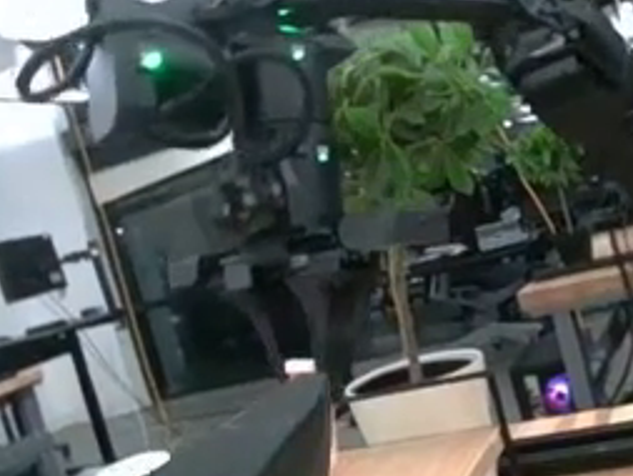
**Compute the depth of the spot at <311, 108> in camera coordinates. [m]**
0.458 m

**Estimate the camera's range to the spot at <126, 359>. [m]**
4.698 m

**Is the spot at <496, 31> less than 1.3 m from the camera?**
Yep

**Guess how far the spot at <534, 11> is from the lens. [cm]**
56.4 cm

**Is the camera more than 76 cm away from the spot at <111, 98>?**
Nope

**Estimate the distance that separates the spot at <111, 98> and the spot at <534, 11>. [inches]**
12.0 in

